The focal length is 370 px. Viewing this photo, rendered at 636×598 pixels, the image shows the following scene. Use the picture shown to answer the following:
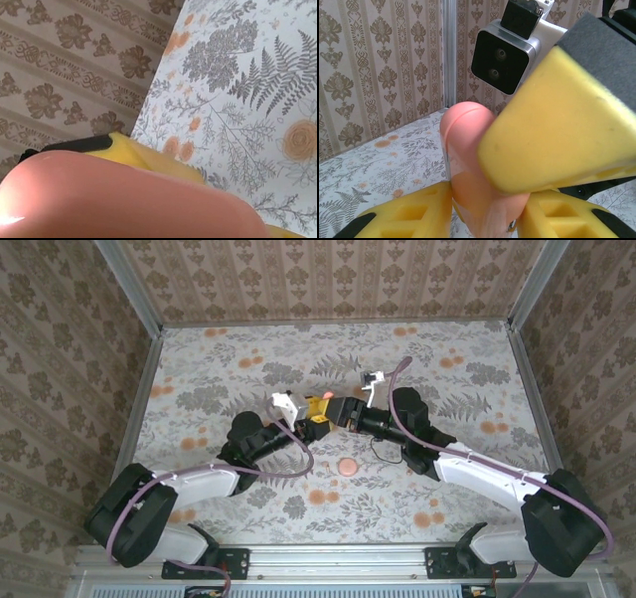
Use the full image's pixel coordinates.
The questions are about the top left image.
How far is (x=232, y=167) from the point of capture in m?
0.423

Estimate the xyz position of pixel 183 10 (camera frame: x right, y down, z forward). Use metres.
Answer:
(0.046, -0.200, 0.681)

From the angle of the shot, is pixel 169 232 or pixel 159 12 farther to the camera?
pixel 159 12

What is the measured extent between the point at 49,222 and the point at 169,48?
2.051ft

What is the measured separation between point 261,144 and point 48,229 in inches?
14.14

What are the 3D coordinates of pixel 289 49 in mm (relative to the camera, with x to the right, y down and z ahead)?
(142, -76, 418)

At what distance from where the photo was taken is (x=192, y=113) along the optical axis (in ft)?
1.735

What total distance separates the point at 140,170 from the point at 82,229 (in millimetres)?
17

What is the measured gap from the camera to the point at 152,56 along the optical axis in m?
0.756

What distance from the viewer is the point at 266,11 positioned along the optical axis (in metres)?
0.475

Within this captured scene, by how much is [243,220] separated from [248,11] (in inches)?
18.74

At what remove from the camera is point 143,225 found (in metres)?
0.067

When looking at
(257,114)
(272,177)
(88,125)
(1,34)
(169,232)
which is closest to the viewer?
(169,232)

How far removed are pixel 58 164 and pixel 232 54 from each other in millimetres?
459

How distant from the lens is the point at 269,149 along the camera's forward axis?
15.31 inches

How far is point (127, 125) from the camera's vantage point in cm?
74.6

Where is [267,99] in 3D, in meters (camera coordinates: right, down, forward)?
(0.118, -0.022, 0.418)

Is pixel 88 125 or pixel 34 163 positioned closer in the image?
pixel 34 163

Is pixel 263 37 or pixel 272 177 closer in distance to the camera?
pixel 272 177

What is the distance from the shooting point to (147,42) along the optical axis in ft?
2.453

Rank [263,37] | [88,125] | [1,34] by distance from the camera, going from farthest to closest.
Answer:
[88,125] → [1,34] → [263,37]

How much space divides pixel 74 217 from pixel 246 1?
1.675ft

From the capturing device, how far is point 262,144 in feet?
1.307
